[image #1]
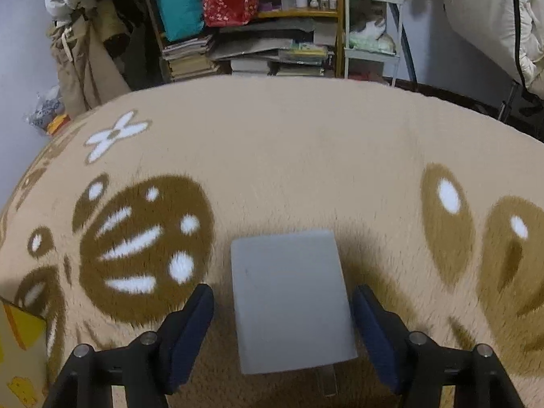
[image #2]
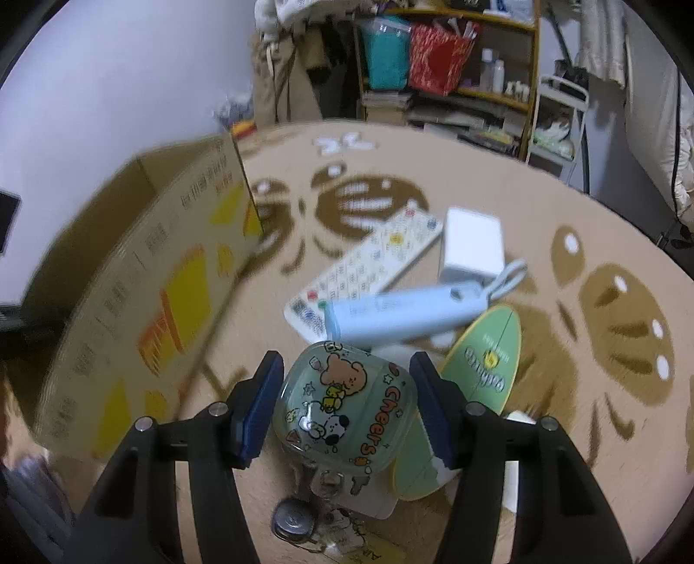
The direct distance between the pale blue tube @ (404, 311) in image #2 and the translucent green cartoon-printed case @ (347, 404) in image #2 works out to 72 millimeters.
